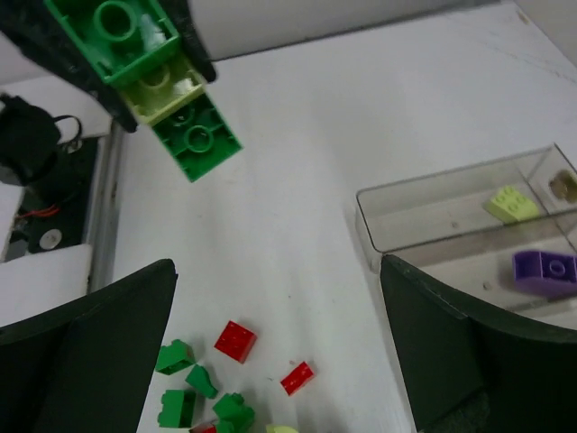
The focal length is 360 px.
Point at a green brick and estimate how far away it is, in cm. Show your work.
Location: (195, 134)
Endpoints: (172, 154), (223, 120)
Apparent size = √((223 - 172)² + (154 - 120)²) = 61 px
Physical size ≈ 2.9 cm
Distance from the camera = focal length · physical size / apparent size = 360 · 2.9 / 61 = 17.1 cm
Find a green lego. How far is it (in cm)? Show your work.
Location: (175, 356)
Endpoints: (167, 346), (178, 370)
Apparent size = √((178 - 167)² + (370 - 346)²) = 26 px
Physical size ≈ 2.7 cm
Distance from the camera = focal length · physical size / apparent size = 360 · 2.7 / 26 = 37.4 cm
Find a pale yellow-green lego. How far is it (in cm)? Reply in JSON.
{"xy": [509, 207], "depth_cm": 39.9}
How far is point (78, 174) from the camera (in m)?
0.513
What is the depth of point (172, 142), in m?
0.165
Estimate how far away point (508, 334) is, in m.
0.067
